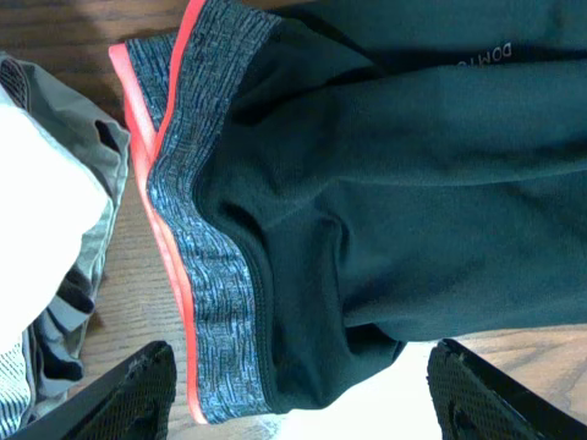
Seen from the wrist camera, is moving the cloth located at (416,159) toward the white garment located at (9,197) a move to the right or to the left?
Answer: left
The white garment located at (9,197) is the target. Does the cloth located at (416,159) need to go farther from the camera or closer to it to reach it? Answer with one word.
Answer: closer
